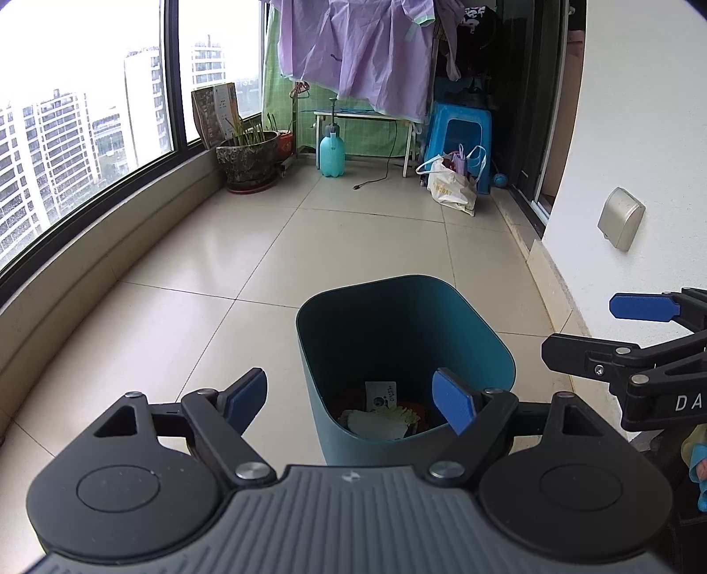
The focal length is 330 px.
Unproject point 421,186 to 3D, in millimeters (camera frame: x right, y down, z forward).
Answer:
(312, -460, 1370)

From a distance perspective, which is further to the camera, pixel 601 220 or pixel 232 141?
pixel 232 141

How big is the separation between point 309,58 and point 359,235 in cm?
80.6

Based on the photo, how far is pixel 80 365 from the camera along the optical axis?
0.59m

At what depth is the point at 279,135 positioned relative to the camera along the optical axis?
1.27 meters

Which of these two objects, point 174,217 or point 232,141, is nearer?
point 174,217

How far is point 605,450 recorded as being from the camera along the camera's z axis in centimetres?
5.5

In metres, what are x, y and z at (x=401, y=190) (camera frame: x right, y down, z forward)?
(0.218, -0.426, 1.328)

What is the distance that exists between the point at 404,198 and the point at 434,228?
0.795 ft

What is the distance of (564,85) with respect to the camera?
835mm

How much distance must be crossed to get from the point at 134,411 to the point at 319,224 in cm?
102.4

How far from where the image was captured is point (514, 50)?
103.6cm

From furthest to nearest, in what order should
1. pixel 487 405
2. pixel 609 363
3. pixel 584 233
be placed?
pixel 584 233
pixel 609 363
pixel 487 405

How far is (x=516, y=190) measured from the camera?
1284mm

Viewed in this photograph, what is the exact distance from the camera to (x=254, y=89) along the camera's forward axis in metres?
1.51

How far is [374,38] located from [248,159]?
688 millimetres

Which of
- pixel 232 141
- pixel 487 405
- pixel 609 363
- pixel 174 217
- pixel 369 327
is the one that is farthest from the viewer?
pixel 232 141

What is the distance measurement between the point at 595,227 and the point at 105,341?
1.17 metres

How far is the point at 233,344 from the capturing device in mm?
682

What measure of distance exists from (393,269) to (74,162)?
3.185 feet

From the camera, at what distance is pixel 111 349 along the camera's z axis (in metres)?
0.63

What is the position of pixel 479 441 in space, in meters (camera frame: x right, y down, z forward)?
(0.031, 0.035, 0.070)
